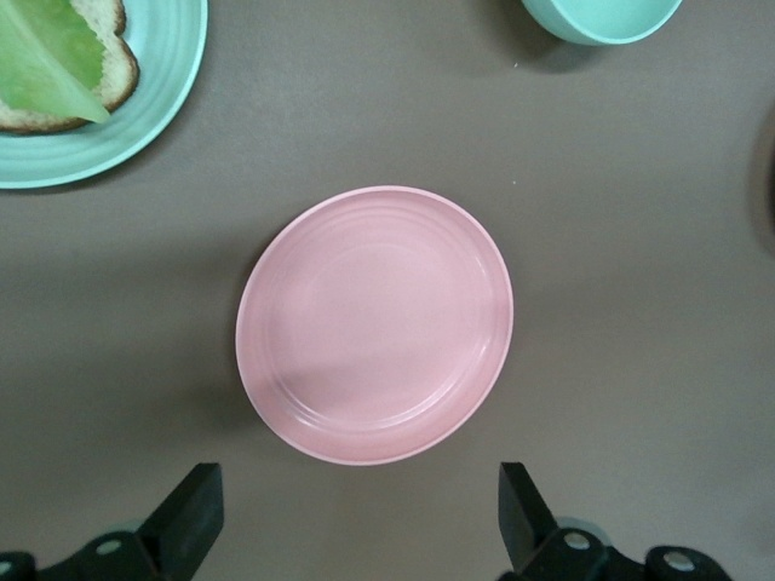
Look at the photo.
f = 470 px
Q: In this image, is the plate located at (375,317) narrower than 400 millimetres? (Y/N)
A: Y
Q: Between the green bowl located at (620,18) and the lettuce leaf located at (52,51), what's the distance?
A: I get 33.8 centimetres.
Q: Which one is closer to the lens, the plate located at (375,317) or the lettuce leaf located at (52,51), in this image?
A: The lettuce leaf, by the look of it.
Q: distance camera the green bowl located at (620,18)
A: Roughly 32.0 centimetres.
